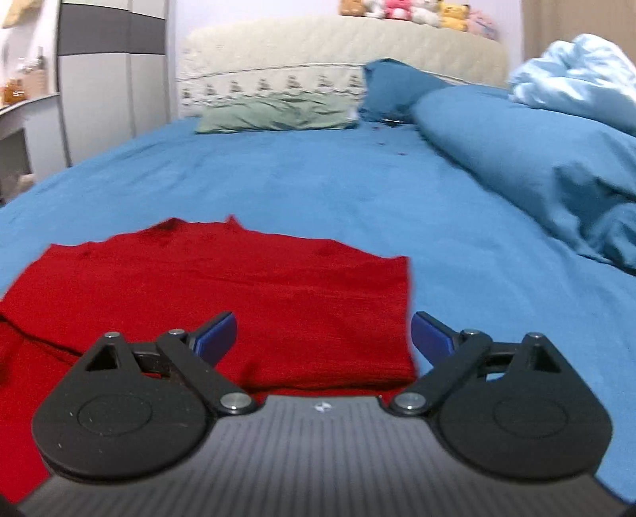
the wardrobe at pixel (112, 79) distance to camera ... 0.982 m
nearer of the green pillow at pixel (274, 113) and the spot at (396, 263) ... The spot at (396, 263)
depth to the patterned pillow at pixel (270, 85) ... 1.261 m
